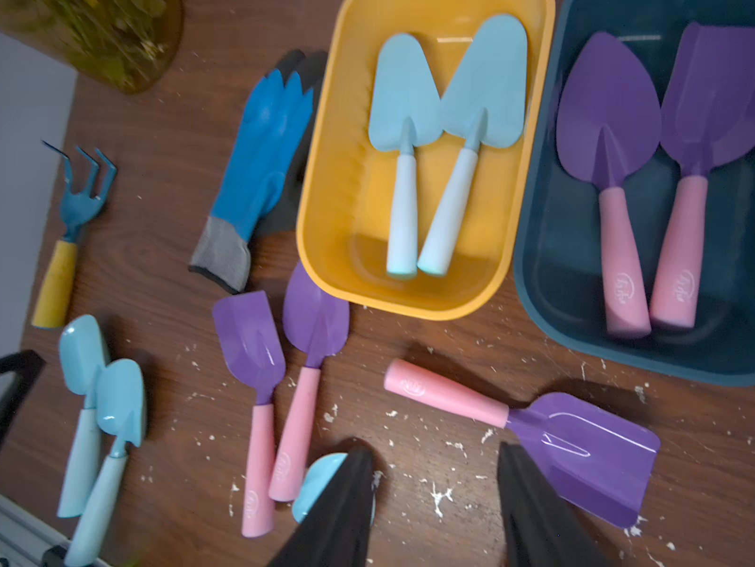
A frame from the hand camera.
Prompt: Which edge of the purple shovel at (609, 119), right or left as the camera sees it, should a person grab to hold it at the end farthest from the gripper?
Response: right

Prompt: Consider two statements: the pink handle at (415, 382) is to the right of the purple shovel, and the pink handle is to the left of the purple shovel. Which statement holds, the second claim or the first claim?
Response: the second claim

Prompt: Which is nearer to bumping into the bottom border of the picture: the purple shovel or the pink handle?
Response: the pink handle

